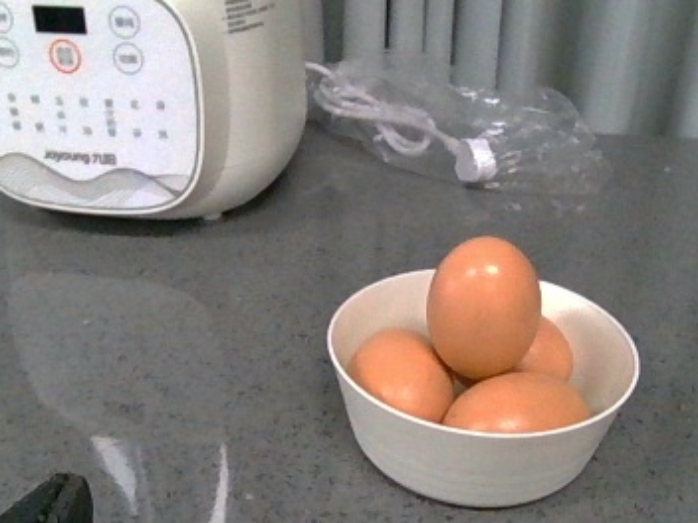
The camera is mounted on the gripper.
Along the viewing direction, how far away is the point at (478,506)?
29.1 centimeters

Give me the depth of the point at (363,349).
31.6 centimeters

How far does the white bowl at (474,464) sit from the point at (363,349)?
7.1 centimeters

